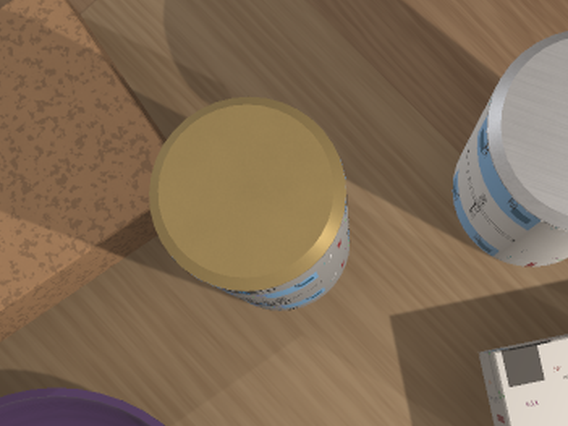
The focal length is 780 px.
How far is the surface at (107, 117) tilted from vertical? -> Approximately 90°
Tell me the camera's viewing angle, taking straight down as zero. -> Approximately 12°
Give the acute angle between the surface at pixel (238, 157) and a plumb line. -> Approximately 90°
